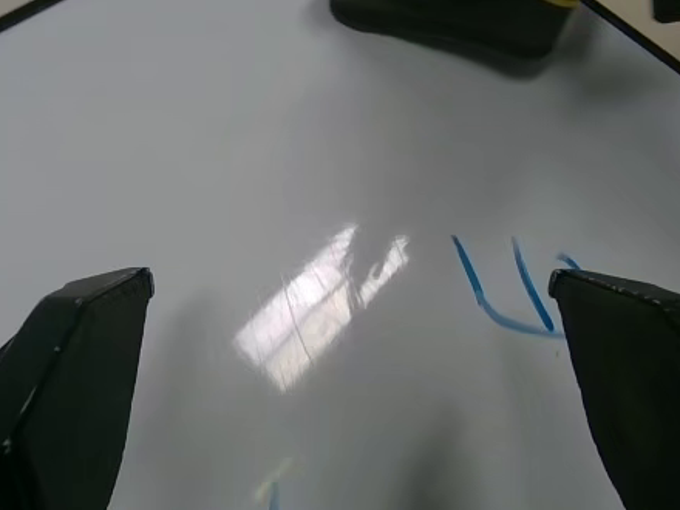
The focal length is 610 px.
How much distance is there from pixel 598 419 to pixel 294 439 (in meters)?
0.068

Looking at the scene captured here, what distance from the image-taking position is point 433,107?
184mm

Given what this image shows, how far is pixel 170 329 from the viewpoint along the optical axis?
0.459ft

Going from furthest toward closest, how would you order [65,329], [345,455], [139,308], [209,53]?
[209,53]
[345,455]
[139,308]
[65,329]

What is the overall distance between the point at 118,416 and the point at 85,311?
0.065 ft

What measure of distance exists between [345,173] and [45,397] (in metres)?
0.116

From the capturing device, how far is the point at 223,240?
0.153 meters

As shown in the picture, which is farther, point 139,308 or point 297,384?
point 297,384

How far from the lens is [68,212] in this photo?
0.147 metres

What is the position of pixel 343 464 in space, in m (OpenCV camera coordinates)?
(0.001, 0.046, 0.136)

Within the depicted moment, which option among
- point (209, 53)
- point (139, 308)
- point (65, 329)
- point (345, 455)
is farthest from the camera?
point (209, 53)

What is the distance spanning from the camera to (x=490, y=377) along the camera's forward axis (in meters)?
0.151

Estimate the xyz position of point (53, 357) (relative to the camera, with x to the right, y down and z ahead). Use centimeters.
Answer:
(-3.2, 1.1, 6.6)

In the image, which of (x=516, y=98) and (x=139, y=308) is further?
(x=516, y=98)

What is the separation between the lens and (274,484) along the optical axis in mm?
131

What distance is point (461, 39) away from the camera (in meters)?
0.191

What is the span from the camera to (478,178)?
6.95 inches

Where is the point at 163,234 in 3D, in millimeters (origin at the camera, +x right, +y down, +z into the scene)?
(-44, -5, 150)

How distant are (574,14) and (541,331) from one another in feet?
0.392

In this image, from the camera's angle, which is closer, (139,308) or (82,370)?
(82,370)

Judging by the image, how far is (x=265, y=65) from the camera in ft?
0.586

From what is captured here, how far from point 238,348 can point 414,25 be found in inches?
4.51

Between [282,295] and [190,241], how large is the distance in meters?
0.026
